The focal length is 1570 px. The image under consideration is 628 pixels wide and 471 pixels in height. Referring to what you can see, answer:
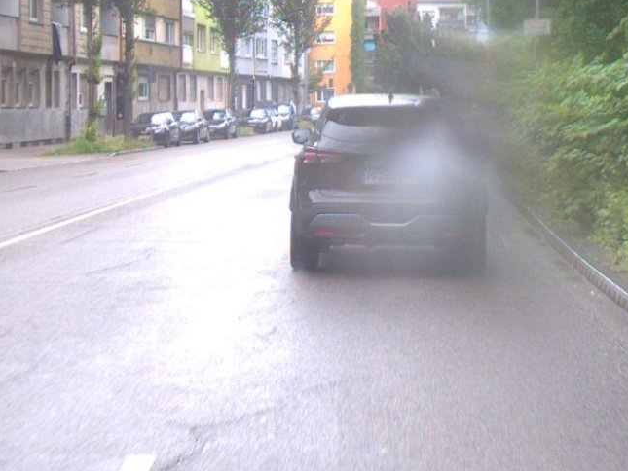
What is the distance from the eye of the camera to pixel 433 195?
13.4 meters

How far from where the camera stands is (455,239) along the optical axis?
44.5 feet

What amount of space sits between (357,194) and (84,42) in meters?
55.6

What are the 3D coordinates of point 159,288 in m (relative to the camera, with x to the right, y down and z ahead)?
(-1.30, 0.42, 13.38)

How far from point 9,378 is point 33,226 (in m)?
10.9

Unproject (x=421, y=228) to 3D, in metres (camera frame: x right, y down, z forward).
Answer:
(0.92, -0.06, 13.47)

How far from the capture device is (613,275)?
13.2 meters

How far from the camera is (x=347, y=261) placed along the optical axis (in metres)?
13.6

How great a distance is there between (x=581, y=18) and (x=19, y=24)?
25138mm

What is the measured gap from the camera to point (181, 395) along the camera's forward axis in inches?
329

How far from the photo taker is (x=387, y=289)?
1345cm

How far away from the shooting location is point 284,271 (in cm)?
1446

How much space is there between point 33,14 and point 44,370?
52540 millimetres

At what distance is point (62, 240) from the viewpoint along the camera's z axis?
17609mm

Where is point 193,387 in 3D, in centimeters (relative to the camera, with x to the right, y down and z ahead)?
(-65, 78, 869)

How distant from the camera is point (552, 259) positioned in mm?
15903
